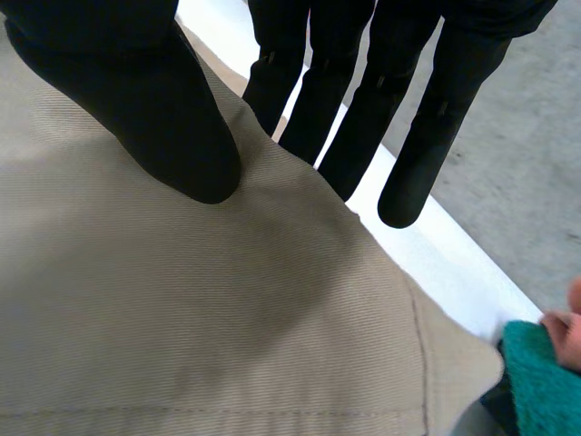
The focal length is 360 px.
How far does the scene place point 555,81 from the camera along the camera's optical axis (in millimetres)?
493

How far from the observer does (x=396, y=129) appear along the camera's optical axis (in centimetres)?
65.5

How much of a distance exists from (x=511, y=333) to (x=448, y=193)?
0.36 meters

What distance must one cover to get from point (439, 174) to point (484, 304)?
0.25 metres

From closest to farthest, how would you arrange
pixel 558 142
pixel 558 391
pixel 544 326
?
pixel 558 391 < pixel 544 326 < pixel 558 142

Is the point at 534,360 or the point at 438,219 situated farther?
the point at 438,219

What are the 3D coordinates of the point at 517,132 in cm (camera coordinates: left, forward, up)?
(-34.6, 53.2, 12.4)

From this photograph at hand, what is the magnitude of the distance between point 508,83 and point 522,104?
0.04 metres

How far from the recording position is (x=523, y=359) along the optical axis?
0.25 m

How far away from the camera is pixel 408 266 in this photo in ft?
1.34

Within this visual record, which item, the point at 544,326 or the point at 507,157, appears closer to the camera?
the point at 544,326

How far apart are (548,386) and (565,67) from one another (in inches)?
18.29

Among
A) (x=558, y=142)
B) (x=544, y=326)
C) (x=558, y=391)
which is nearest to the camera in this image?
(x=558, y=391)

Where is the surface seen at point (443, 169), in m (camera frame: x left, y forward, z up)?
(-0.270, 0.616, 0.079)

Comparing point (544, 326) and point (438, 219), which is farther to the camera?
point (438, 219)

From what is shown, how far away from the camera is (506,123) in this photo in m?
0.54

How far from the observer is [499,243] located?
57.2 centimetres

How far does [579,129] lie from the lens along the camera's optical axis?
48.8 centimetres

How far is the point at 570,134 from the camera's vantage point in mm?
495

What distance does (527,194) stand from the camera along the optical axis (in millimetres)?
537

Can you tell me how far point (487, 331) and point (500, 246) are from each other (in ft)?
0.65

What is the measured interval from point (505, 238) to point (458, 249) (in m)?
0.11

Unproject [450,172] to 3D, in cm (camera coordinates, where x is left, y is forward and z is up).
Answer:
(-27.9, 60.7, 7.3)
